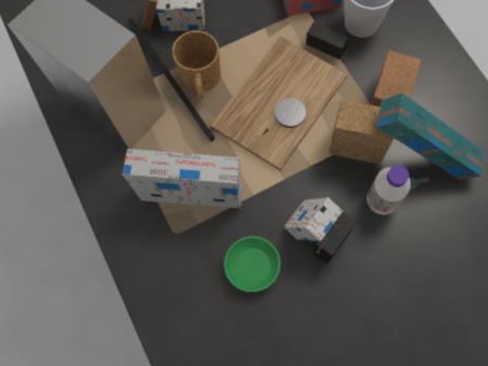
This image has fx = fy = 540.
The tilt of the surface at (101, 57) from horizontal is 1 degree.
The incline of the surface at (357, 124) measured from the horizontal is 0 degrees.
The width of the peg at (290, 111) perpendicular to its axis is 53 millimetres.
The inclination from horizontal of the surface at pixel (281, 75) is 0 degrees.
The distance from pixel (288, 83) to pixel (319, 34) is 103 millimetres.
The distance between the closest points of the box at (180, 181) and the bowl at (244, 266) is 55 millimetres.
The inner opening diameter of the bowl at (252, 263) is 81 millimetres.
